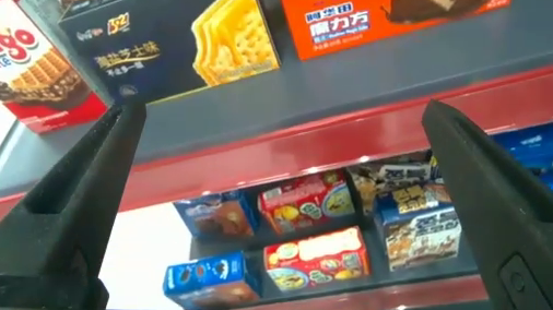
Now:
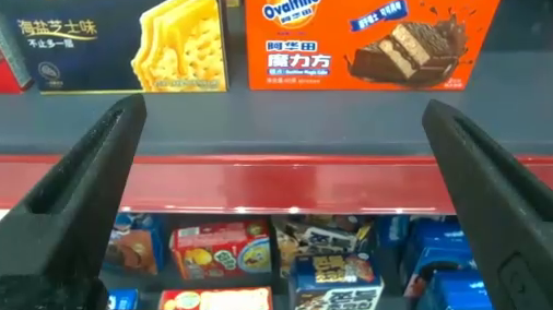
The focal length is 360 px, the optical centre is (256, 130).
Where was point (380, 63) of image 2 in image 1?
[417, 4]
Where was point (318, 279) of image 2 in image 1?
[401, 210]
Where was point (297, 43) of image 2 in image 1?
[334, 8]
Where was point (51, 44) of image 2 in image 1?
[125, 69]
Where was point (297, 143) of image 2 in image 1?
[355, 100]
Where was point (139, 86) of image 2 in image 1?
[204, 84]
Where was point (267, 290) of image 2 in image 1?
[355, 229]
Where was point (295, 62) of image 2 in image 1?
[336, 26]
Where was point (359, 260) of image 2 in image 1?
[436, 185]
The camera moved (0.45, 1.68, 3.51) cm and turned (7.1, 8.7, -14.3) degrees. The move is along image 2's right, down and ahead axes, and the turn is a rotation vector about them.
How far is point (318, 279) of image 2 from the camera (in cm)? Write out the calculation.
Same point in image 1: (401, 210)
Lens distortion: small
Without the rotation = (401, 210) rotated by (-7.1, -8.7, 14.3) degrees = (316, 280)
Disparity in x = 316 - 318 = -2 px, too small to triangulate
Depth by eye: about 43.9 cm
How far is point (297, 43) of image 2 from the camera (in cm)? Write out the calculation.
Same point in image 1: (334, 8)
Lens distortion: small
Without the rotation = (334, 8) rotated by (-7.1, -8.7, 14.3) degrees = (298, 73)
Disparity in y = 73 - 43 = 30 px
Pixels from centre = 73 - 130 = -57 px
Depth = (focal length * move down - pixels from centre * move ahead) / disparity = (360 * 1.68 - (-57) * 3.51) / 30 = (604.8 - (-200.07)) / 30 = 804.87 / 30 = 26.8 cm
